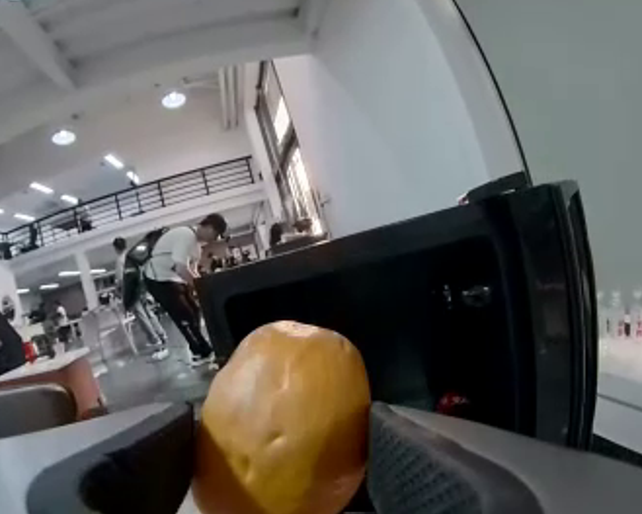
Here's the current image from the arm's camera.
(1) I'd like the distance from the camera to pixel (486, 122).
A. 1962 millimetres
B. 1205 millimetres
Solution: B.
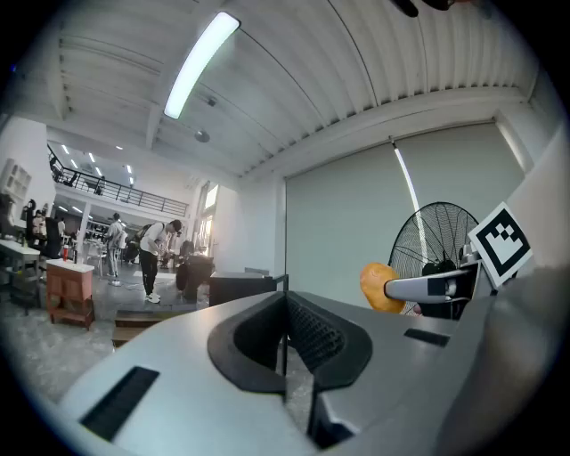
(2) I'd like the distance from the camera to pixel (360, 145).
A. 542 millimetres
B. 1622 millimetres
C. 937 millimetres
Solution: B.
